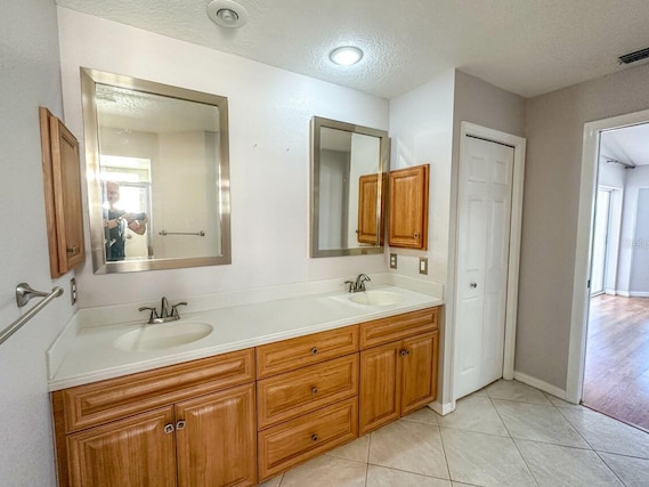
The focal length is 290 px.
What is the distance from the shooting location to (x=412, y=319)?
2.04m

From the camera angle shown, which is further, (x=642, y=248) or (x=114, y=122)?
(x=642, y=248)

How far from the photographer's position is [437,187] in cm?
217

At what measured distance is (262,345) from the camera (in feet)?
4.75

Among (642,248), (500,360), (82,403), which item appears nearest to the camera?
(82,403)

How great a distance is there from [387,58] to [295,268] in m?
1.53

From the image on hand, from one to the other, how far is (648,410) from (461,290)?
1.62 m

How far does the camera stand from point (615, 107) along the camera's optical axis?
2.12 metres

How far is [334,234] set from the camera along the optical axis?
2.34 meters

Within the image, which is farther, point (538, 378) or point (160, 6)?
point (538, 378)

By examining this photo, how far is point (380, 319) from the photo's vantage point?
1.87 metres

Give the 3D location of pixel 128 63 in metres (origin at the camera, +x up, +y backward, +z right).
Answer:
(0.98, -1.54, -1.07)

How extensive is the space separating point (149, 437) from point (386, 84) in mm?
2601

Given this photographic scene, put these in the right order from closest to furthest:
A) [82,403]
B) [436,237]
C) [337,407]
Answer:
[82,403], [337,407], [436,237]

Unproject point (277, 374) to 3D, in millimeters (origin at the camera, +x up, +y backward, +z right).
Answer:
(-683, -1509, -246)

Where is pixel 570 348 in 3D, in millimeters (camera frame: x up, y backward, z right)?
(-817, -2354, 1916)

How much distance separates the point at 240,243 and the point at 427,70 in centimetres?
176

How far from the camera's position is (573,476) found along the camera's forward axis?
1.69 meters

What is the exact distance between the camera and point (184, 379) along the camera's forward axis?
1.26 meters

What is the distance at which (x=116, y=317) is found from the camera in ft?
5.07

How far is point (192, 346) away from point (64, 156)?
0.98 meters

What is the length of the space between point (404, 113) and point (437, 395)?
7.34 feet

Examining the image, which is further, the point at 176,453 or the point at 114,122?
the point at 114,122
